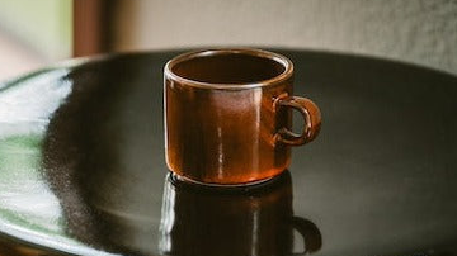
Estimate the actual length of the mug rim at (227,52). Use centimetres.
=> 8.4 cm
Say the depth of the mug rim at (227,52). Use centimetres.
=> 112.7 cm
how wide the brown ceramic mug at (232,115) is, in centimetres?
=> 9.8 cm
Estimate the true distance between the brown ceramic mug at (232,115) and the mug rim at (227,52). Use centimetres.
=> 9.7 cm
